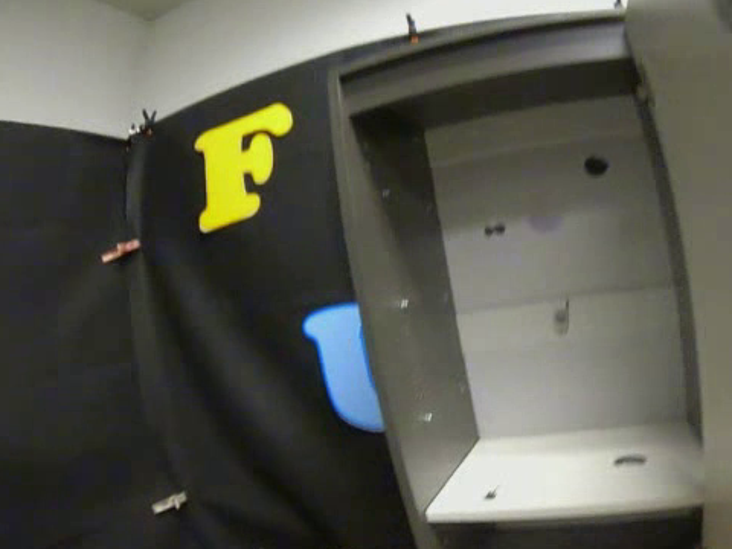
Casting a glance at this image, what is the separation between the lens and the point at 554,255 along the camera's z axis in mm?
724

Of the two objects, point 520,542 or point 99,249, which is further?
point 99,249

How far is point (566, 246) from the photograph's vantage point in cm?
71.6

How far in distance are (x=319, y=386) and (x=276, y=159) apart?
58.1 centimetres

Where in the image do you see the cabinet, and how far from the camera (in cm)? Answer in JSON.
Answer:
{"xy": [542, 330], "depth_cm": 72.9}

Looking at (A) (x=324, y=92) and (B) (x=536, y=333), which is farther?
(A) (x=324, y=92)

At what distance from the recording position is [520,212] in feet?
2.470

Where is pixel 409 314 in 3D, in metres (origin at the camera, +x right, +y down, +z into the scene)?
(0.054, 0.058, 0.627)

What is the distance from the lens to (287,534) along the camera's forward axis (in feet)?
3.384

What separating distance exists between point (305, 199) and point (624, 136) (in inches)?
25.33

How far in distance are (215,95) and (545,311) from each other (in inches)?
40.97

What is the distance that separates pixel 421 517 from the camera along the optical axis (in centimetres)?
51.0

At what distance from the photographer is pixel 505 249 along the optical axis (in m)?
0.763

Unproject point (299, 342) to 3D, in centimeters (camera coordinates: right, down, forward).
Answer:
(-14.3, 15.8, 105.8)

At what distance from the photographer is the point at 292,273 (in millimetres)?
1076

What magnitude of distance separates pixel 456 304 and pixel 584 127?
389 millimetres

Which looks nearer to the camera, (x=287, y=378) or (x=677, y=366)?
(x=677, y=366)

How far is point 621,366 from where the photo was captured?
66.5 cm
